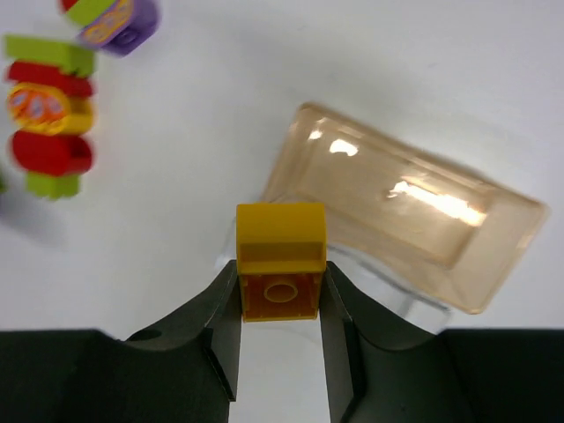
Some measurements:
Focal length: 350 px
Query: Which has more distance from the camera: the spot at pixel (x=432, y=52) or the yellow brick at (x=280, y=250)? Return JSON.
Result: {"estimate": "spot at pixel (x=432, y=52)"}
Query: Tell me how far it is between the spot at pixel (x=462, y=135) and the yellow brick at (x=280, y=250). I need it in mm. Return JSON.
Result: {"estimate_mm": 205}
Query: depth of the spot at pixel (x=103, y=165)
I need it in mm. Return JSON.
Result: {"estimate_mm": 329}
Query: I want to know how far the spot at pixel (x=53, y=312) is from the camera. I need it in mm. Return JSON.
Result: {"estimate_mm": 384}
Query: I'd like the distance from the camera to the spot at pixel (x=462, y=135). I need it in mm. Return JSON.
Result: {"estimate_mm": 259}
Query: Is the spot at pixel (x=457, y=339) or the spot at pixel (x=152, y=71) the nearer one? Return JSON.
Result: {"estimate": "spot at pixel (x=457, y=339)"}
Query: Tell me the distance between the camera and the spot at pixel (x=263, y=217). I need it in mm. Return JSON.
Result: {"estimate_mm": 122}
